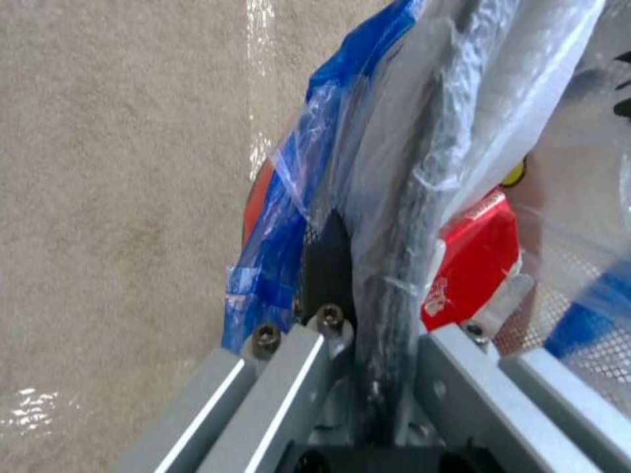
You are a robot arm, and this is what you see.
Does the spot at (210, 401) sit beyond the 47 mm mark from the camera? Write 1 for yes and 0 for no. 1
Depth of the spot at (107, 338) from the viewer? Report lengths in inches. 14.2 in
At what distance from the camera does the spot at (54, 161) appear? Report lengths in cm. 34.4 cm
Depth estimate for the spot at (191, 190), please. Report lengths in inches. 16.1 in
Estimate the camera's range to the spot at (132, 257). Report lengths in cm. 37.5 cm
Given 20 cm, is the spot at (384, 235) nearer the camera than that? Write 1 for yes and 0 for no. 1
